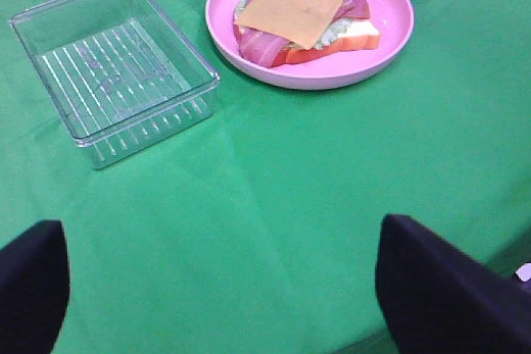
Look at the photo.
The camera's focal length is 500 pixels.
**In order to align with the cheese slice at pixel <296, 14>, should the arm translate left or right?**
Right.

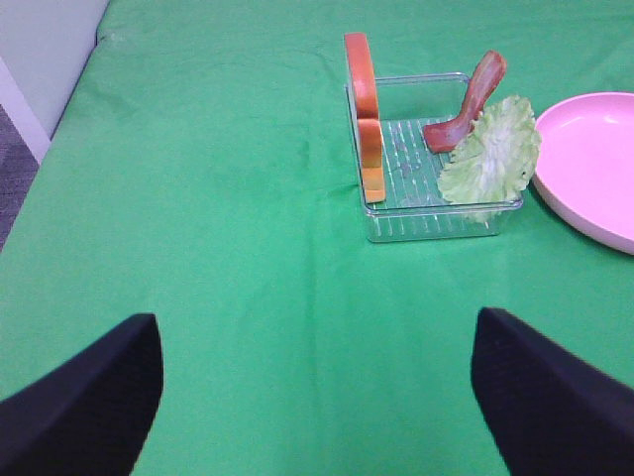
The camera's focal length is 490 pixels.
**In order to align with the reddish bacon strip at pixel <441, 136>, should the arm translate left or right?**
Right.

